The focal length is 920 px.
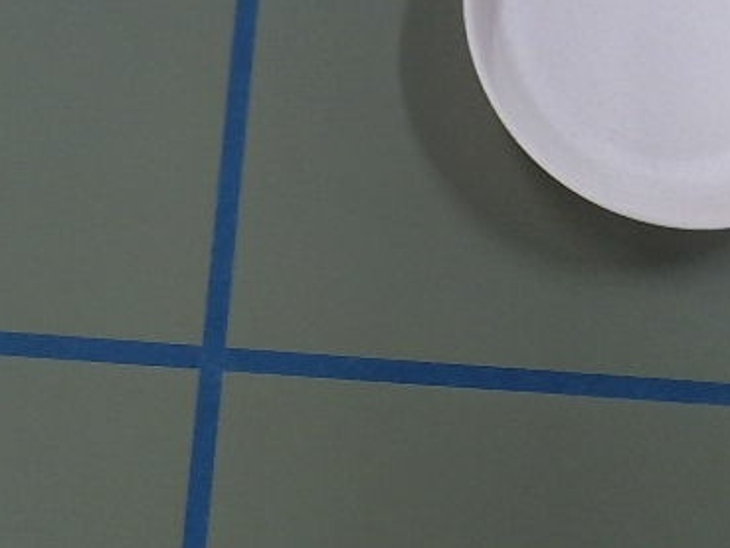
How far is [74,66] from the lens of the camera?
1.313 feet

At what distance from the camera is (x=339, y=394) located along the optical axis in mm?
393

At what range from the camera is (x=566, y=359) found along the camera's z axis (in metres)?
0.405

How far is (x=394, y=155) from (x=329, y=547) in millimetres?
172

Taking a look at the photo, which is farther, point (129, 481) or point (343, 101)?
point (343, 101)

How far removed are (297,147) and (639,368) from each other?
0.588 feet

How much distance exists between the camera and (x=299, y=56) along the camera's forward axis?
1.348 feet

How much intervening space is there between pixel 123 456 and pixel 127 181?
4.64 inches

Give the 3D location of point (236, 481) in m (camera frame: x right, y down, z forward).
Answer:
(-0.054, 0.088, 0.384)

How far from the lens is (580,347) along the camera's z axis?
1.334 ft

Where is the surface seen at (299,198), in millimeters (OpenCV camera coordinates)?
(-29, -33, 402)

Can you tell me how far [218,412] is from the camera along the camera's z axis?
1.269ft

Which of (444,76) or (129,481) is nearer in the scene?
(129,481)

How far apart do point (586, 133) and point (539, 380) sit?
0.112m

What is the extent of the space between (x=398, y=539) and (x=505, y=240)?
0.451ft

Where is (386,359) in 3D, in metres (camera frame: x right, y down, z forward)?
(0.009, 0.037, 0.397)

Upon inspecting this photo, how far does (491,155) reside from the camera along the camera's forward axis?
16.29 inches

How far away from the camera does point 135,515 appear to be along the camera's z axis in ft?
1.240

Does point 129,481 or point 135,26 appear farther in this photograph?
point 135,26

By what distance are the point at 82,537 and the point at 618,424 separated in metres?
0.233

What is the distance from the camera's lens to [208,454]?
15.13 inches
